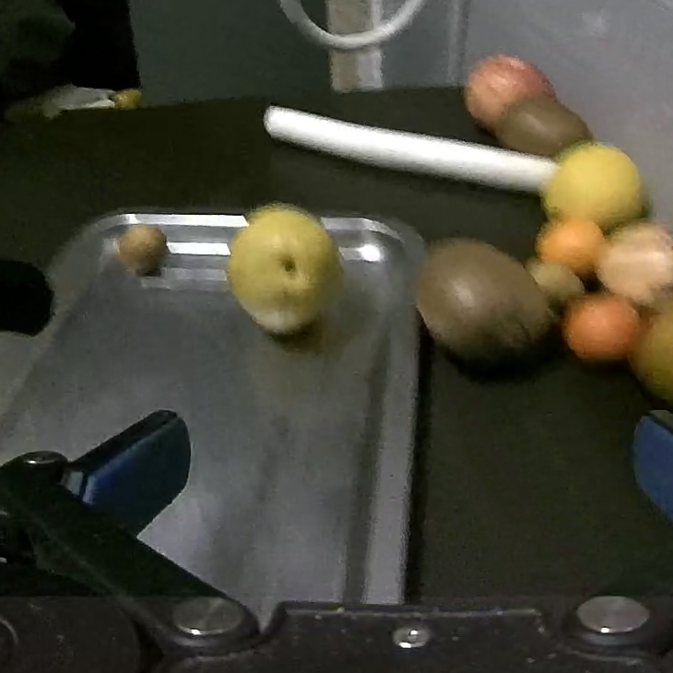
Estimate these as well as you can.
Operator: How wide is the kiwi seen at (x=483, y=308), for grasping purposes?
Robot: 6 centimeters
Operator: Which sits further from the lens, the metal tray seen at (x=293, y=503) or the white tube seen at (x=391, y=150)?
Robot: the white tube
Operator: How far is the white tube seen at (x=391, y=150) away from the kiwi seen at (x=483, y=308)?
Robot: 20 centimeters
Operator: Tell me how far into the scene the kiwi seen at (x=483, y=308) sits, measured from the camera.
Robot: 28 centimeters
